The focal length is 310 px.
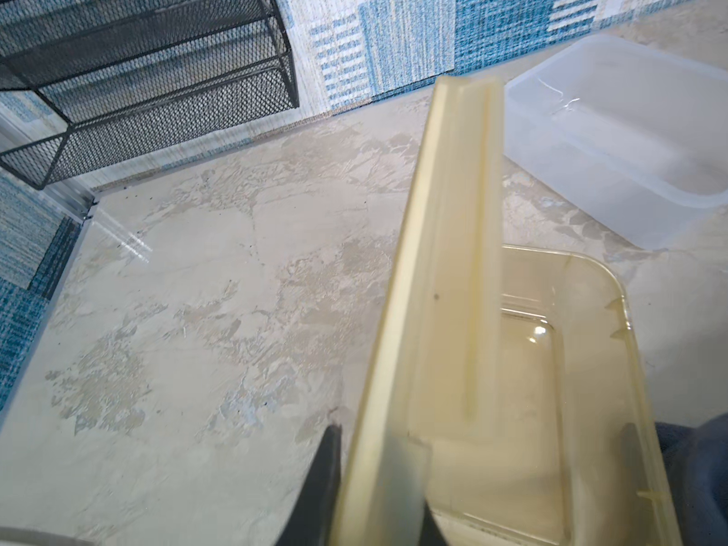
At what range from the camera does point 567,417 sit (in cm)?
20.7

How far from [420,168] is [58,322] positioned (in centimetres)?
46.4

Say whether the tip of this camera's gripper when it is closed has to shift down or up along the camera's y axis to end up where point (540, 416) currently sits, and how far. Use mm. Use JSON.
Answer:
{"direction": "down", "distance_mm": 43}

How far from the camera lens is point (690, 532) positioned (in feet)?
0.43

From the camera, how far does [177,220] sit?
1.308 ft

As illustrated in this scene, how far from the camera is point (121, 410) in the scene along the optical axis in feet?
0.92

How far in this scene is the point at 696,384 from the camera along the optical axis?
0.20 metres

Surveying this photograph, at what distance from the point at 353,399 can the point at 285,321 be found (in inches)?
3.78

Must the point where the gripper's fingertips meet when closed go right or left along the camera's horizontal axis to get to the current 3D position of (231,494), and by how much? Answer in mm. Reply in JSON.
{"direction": "left", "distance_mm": 97}

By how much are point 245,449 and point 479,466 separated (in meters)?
0.17

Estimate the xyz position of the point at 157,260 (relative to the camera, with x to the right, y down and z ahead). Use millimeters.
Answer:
(-251, -14, 369)

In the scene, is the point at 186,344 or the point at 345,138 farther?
the point at 345,138

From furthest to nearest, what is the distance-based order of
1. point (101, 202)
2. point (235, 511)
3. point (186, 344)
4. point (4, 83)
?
point (101, 202) → point (4, 83) → point (186, 344) → point (235, 511)

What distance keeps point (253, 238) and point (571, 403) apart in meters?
0.33

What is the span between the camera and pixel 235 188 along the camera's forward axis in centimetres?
40.5

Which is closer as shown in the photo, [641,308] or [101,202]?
[641,308]

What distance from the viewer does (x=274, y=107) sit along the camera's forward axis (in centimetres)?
34.9

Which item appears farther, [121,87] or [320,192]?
[121,87]

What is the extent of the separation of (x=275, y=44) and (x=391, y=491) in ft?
1.51

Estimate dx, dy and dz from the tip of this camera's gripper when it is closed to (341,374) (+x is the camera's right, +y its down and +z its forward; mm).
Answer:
(-19, 30, 158)

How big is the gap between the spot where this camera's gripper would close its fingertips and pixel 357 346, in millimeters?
168

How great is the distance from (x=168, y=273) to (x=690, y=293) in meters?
0.49

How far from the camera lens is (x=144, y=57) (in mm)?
394

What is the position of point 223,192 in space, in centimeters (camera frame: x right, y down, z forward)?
(-18.9, -10.1, 40.6)

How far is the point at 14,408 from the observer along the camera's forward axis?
30.6 centimetres

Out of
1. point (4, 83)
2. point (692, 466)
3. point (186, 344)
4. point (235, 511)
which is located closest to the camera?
point (692, 466)

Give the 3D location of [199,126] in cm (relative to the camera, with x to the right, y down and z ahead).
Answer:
(-20.0, -16.7, 36.6)
